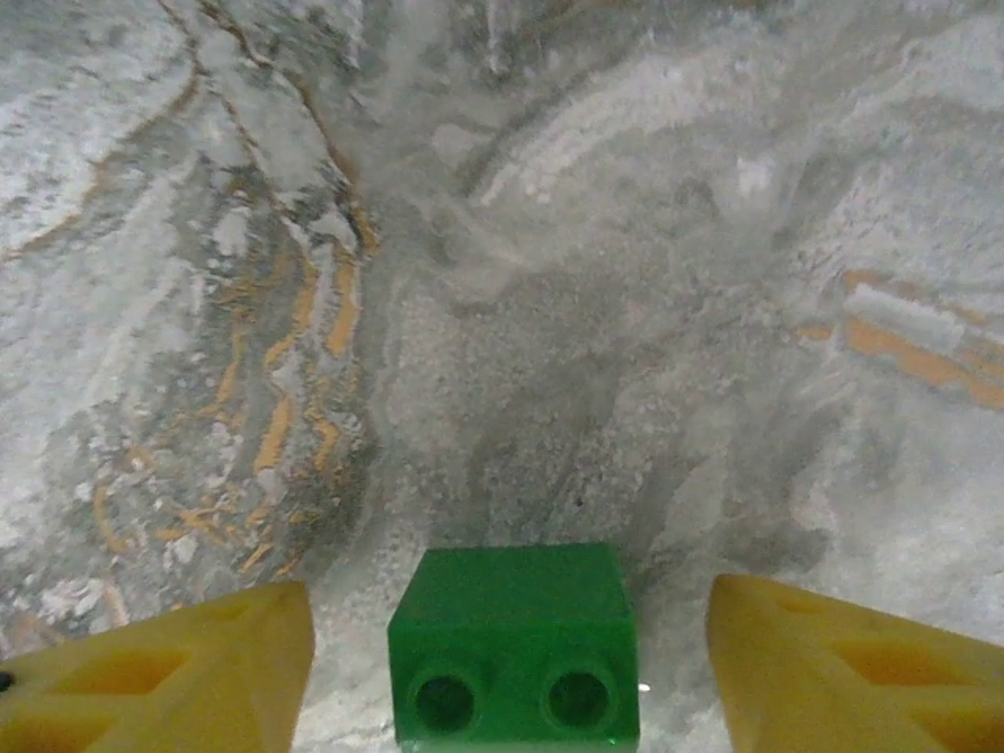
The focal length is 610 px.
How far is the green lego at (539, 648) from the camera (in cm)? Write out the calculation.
Actual size ≈ 3.1 cm
Endpoints: (390, 653), (636, 646)
Size in the image = √((636 − 390)² + (653 − 646)²) = 246 px
Depth = focal length × actual size ÷ size in the image = 610 × 3.1 ÷ 246 = 7.7 cm
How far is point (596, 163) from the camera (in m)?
0.100
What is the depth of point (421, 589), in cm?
8.9
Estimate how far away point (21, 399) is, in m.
0.108
